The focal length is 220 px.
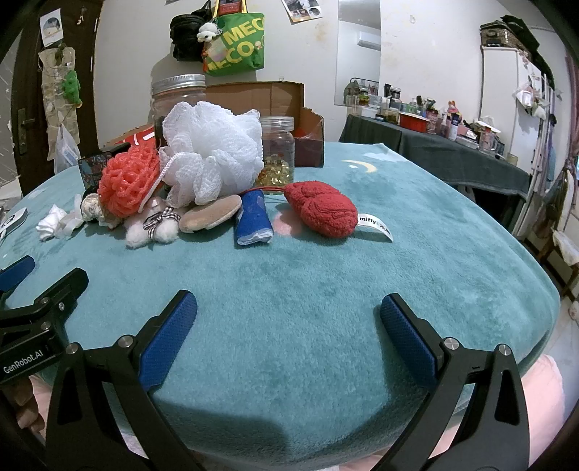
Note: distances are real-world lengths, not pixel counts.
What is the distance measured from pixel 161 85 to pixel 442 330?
278 mm

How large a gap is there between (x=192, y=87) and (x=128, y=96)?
1546mm

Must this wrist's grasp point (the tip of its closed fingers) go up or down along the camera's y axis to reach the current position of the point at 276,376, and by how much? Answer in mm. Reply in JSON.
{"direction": "down", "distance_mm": 23}

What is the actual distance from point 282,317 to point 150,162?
0.15m

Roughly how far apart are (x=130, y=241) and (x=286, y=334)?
0.13 metres

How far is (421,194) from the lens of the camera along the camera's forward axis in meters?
0.25

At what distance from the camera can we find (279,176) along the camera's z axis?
0.22 meters

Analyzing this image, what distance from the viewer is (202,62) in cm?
99.3

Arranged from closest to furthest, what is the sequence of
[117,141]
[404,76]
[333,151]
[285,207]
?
[285,207] < [117,141] < [333,151] < [404,76]

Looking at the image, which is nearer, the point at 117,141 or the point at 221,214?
the point at 221,214

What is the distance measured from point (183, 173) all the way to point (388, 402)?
0.18 meters

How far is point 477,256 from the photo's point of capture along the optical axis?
0.461 ft

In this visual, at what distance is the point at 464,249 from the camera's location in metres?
0.15

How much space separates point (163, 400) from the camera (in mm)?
61

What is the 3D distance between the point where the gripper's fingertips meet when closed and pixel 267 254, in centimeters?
3.0

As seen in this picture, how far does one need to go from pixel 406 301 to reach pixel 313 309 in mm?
55

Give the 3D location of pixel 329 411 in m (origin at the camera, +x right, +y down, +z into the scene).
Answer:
(0.016, 0.068, 0.064)

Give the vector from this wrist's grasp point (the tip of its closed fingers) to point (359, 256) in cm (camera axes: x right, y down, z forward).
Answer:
(4.7, -1.9, 1.5)

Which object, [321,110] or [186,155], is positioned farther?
[321,110]

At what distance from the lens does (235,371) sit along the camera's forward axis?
0.256 ft

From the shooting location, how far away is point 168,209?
162 mm

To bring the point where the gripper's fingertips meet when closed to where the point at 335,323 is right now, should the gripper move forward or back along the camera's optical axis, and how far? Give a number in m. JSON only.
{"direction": "back", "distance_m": 0.029}

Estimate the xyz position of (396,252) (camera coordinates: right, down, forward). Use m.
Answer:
(0.078, 0.015, 0.147)

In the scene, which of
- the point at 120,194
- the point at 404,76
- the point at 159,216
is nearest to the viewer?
the point at 120,194

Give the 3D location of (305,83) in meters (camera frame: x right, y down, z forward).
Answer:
(0.105, -0.889, 1.130)

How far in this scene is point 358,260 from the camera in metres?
0.14
